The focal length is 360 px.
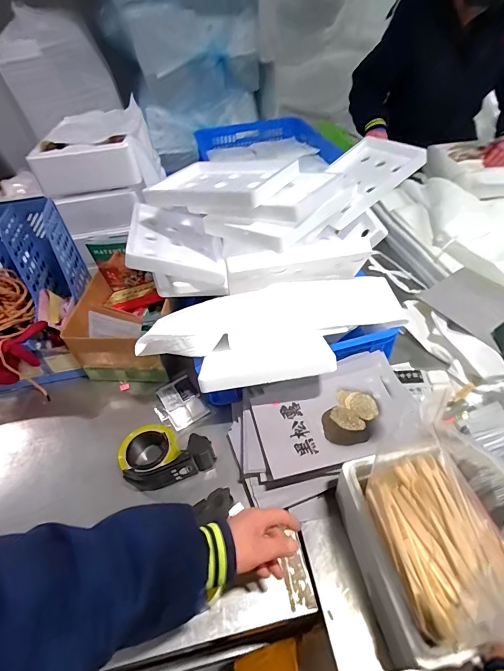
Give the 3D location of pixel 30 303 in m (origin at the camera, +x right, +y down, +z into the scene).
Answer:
(-0.486, -0.071, 0.780)

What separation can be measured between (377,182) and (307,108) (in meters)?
1.189

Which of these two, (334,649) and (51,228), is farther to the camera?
(51,228)

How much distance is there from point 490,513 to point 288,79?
183.0 centimetres

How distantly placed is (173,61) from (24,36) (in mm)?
790

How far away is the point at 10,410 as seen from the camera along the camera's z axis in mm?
769

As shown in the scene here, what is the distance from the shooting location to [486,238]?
886mm

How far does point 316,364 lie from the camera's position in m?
0.579

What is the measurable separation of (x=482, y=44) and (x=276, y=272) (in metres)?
1.092

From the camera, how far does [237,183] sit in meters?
0.756

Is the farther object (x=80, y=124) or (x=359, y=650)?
(x=80, y=124)

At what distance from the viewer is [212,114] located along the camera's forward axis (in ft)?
6.013

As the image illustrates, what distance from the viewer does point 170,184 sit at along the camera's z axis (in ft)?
2.572

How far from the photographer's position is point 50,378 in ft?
2.592

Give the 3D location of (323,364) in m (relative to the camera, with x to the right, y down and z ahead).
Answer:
(0.116, 0.047, 0.580)

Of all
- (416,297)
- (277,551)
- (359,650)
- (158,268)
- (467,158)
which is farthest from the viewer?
(467,158)

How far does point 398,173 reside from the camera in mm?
806

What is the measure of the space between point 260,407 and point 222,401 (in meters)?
0.100

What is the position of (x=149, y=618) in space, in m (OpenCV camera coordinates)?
(-0.093, 0.259, 0.325)

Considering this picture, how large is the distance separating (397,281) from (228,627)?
81.5 centimetres

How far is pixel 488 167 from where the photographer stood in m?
1.173

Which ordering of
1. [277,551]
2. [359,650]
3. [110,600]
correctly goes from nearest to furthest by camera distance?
1. [110,600]
2. [277,551]
3. [359,650]
